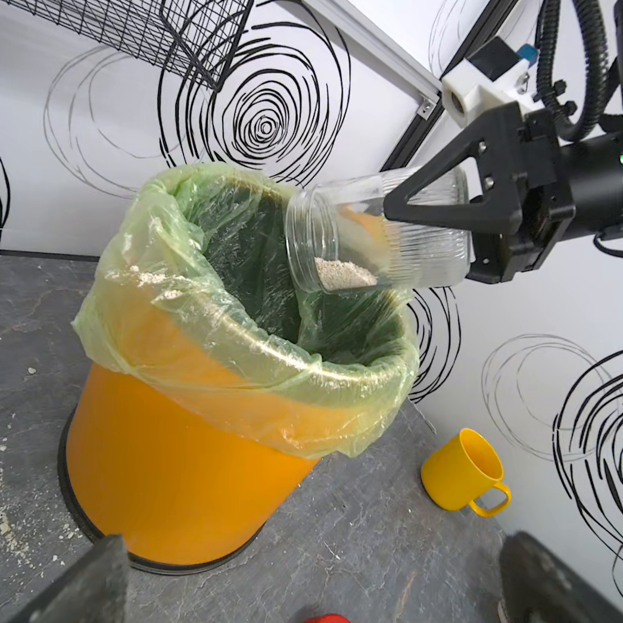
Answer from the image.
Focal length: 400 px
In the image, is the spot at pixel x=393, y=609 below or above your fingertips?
Below.

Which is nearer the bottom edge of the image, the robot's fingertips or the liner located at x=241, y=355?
The robot's fingertips.

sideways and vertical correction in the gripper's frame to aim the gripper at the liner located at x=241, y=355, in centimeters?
left 4.0, then down 2.7

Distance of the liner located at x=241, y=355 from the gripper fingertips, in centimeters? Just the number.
13.4

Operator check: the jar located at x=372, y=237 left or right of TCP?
right

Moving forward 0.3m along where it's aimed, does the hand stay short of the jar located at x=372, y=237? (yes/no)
No.

